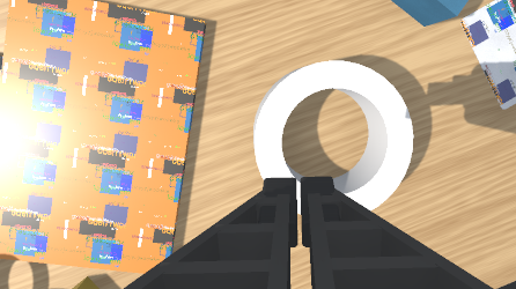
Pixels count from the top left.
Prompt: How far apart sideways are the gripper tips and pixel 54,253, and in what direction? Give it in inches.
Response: left by 7.1 inches

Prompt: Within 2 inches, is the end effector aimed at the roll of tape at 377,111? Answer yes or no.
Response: no

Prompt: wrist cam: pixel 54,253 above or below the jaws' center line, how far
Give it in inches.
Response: down by 5.6 inches

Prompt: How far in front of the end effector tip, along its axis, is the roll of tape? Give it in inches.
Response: 7.1 inches

